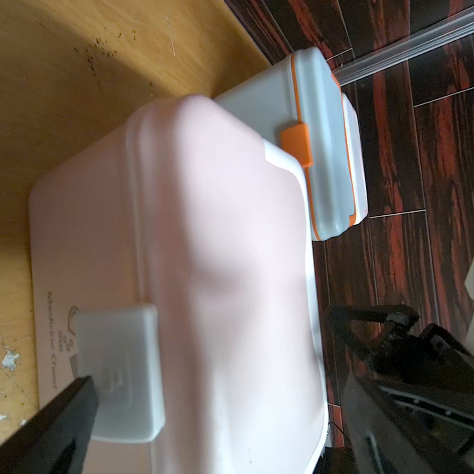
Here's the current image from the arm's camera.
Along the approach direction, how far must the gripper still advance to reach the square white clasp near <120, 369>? Something like 0.006m.
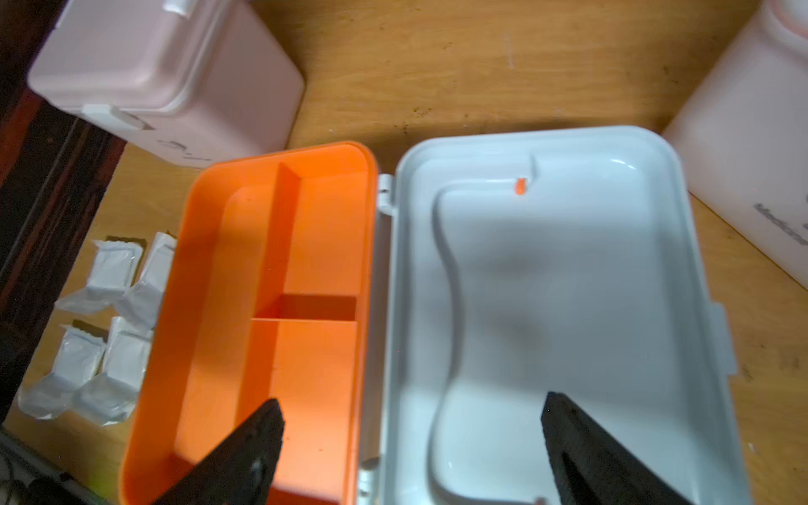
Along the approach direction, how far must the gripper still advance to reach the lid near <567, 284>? Something like 0.075m.
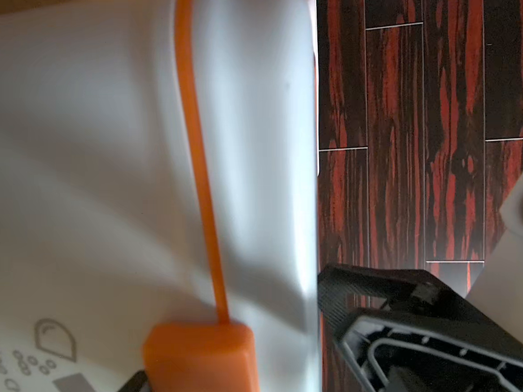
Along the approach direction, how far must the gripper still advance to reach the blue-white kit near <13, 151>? Something like 0.021m.
